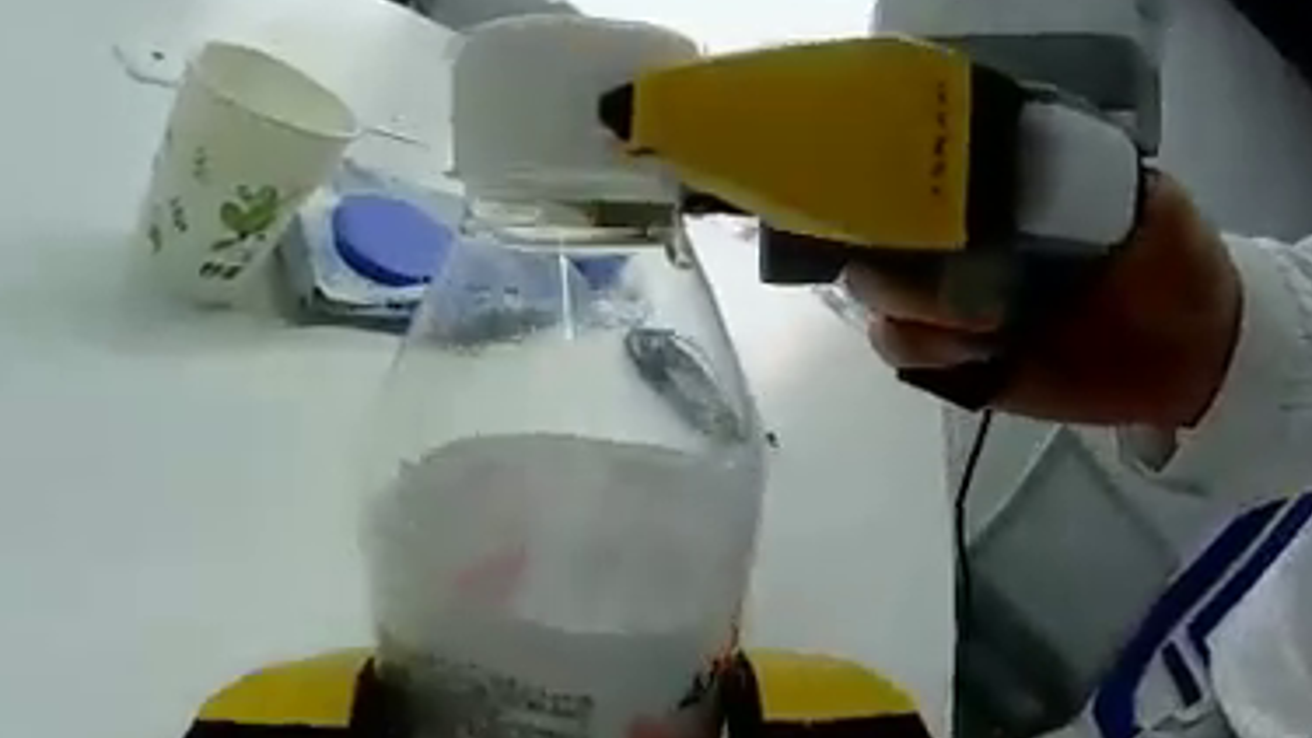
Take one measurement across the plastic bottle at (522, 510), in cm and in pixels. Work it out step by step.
Real span ≈ 4.8 cm
Endpoints: (373, 484), (749, 550)
Span in pixels = √((749 - 373)² + (550 - 484)²) = 382 px
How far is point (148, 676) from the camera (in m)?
0.133
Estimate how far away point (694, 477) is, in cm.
8.1
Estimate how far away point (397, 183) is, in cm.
43.2
